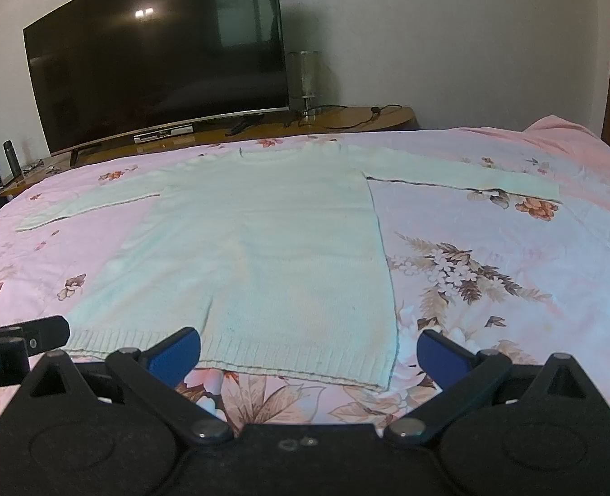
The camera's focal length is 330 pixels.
Range to pixel 484,389?
Answer:
~0.068 meters
Range to pixel 436,40?
Answer:
~1.166 meters
Range to pixel 448,22?
Answer:
~1.109 meters
